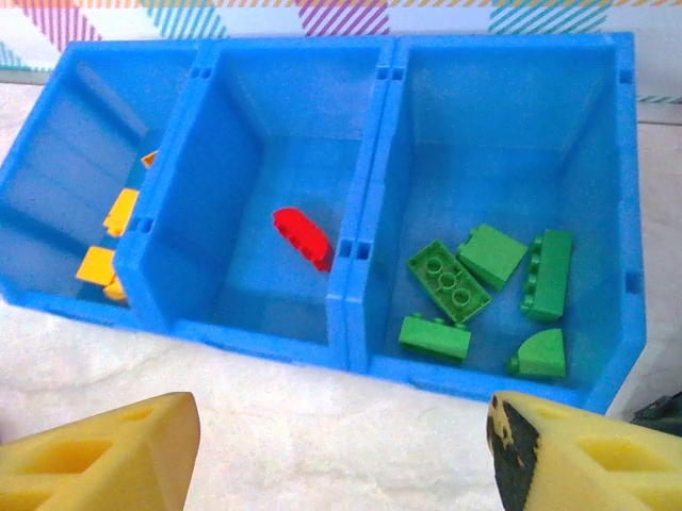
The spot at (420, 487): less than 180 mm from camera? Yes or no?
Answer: No.
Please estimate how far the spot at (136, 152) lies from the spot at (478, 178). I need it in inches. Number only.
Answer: 14.2
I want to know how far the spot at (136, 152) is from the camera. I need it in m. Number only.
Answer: 0.459
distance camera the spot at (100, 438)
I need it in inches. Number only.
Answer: 2.8
